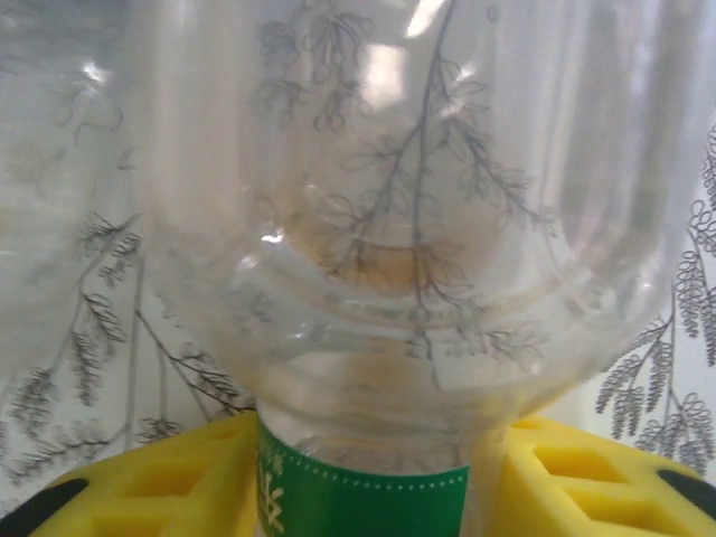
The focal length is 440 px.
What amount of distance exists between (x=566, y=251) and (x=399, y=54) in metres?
0.056

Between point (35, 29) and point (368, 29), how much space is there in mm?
73

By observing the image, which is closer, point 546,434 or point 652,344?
point 546,434

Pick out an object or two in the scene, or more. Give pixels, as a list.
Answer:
- clear bottle (414, 270)

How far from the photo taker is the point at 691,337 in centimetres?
9.5

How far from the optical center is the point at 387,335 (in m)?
0.097

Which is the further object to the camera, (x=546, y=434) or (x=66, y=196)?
(x=66, y=196)

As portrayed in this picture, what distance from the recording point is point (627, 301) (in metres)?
0.095

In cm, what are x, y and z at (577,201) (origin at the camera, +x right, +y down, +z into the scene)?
(4.7, -1.5, 9.4)

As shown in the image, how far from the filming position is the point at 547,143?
0.093 m

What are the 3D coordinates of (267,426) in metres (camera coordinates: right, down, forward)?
(-0.015, 0.026, 0.070)

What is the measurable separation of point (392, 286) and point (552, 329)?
0.037 m

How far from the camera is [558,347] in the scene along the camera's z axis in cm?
9.6

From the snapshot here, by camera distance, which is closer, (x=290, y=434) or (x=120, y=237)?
(x=290, y=434)

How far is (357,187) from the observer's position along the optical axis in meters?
0.095

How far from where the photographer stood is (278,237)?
3.81 inches

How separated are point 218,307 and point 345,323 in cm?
2.9

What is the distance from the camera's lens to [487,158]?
3.69 inches
